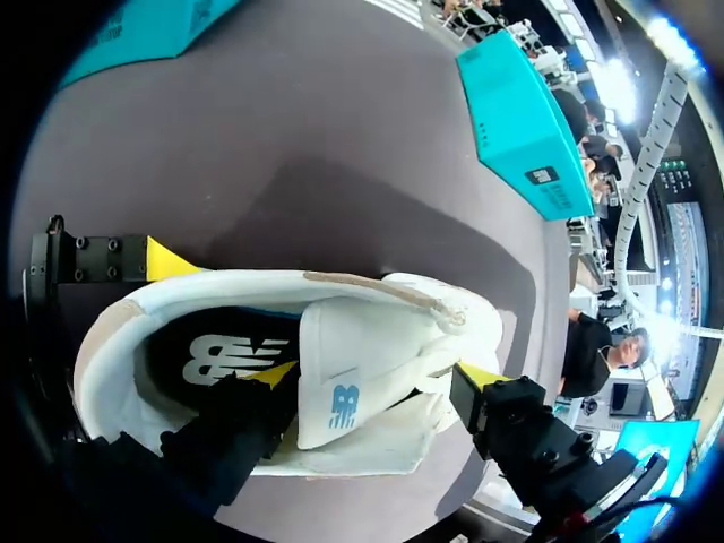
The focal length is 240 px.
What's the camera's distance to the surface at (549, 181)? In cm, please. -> 31.4 cm.
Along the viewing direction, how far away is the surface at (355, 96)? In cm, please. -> 19.1 cm.
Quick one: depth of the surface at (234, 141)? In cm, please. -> 13.2 cm.
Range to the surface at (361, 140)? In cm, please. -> 19.4 cm.
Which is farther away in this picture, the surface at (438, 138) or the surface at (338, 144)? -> The surface at (438, 138).
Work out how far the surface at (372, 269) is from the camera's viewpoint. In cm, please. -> 19.7 cm.
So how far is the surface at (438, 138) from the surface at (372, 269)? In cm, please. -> 19.5 cm.
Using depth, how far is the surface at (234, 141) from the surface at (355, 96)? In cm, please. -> 13.2 cm.
